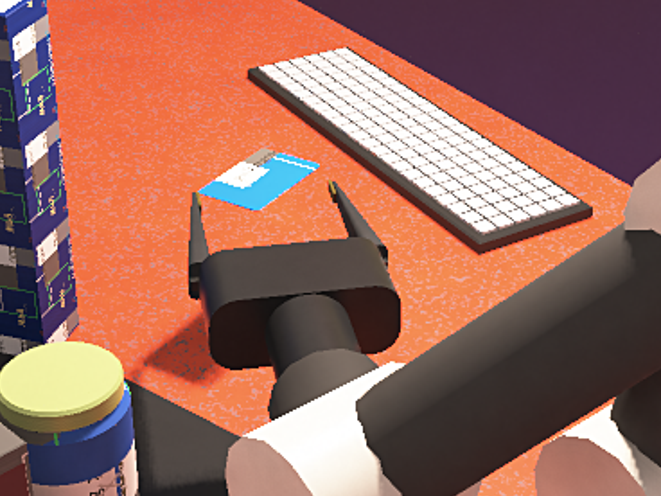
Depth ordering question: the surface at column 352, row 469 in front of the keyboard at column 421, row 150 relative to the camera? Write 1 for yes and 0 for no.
1

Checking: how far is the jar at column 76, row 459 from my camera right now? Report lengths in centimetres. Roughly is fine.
81 cm

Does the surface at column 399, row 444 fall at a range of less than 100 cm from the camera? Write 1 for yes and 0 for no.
1

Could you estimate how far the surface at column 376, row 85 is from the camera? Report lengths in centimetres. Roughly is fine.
147 cm

